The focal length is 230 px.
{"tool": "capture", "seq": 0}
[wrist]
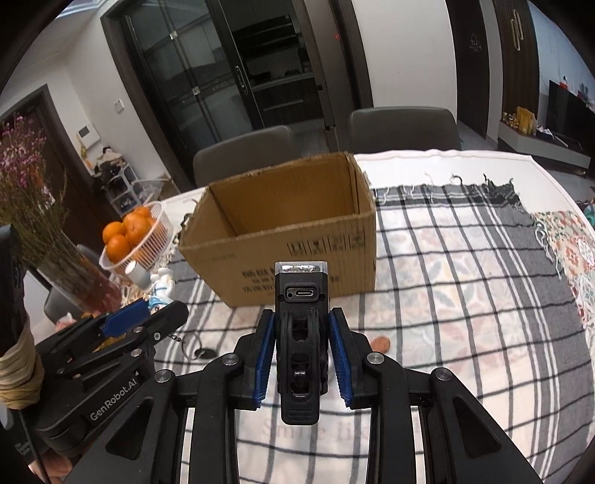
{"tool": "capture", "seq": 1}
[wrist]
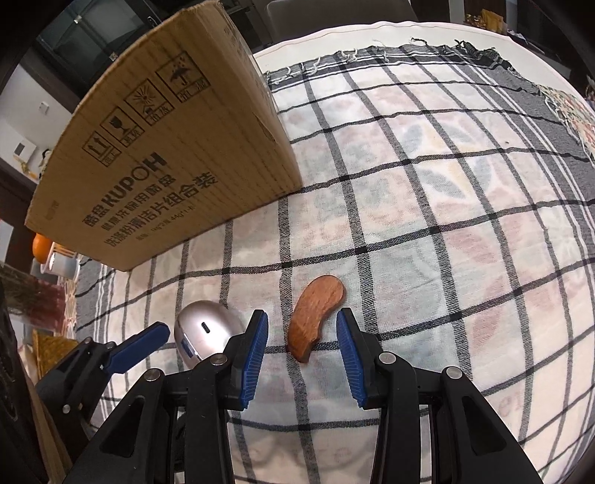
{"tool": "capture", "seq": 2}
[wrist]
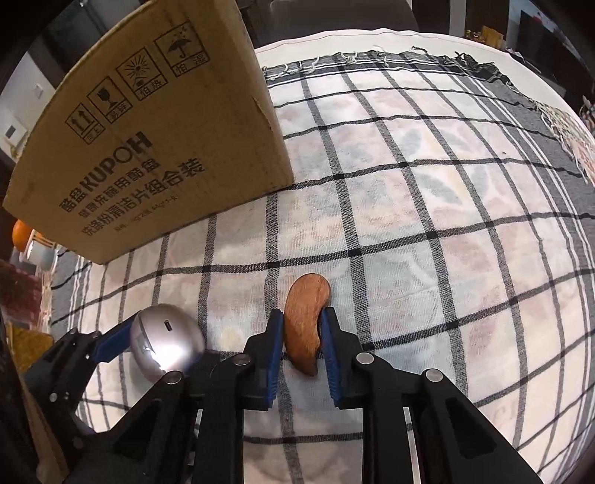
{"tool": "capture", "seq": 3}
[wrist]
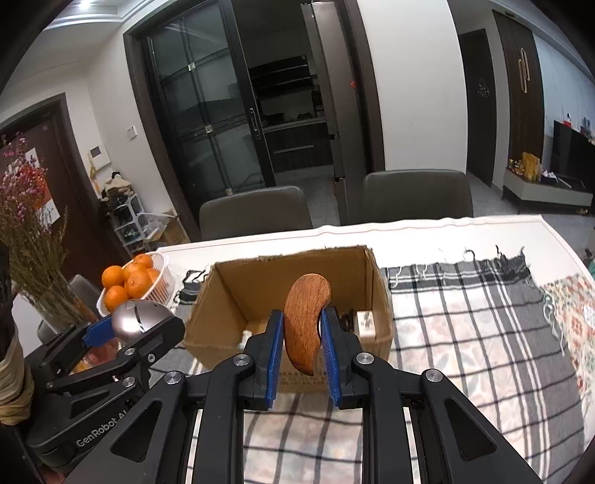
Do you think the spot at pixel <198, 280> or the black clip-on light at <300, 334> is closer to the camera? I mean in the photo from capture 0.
the black clip-on light at <300, 334>
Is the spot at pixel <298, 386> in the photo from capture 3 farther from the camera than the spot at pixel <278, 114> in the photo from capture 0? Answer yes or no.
no
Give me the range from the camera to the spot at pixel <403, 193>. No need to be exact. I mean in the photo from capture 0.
44 cm
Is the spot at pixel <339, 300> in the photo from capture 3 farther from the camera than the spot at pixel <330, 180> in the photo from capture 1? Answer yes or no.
yes
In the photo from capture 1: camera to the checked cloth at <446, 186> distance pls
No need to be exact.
14 cm
